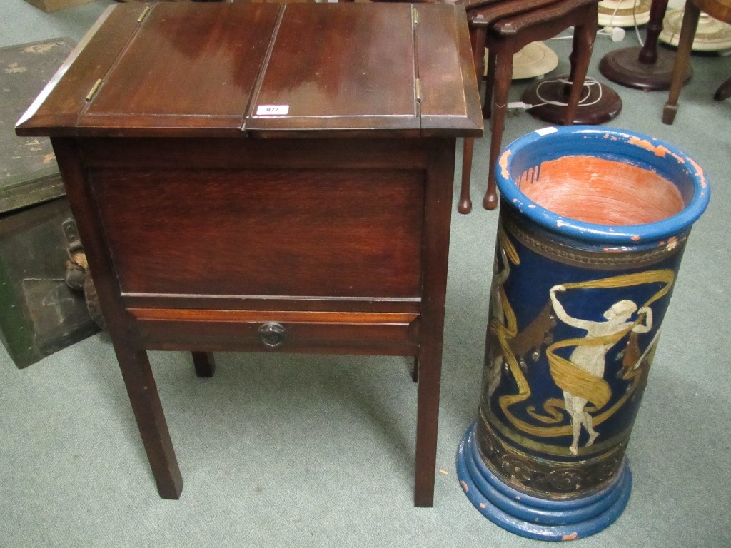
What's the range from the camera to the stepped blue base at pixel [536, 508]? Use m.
~1.648 m
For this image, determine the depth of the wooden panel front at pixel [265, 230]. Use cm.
~139.9 cm
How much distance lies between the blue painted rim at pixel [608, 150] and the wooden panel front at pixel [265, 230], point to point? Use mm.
~487 mm
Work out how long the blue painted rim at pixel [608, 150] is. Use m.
~0.276 m
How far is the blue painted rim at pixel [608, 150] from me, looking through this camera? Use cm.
~155.8 cm
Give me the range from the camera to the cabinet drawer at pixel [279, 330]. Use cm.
~147.4 cm
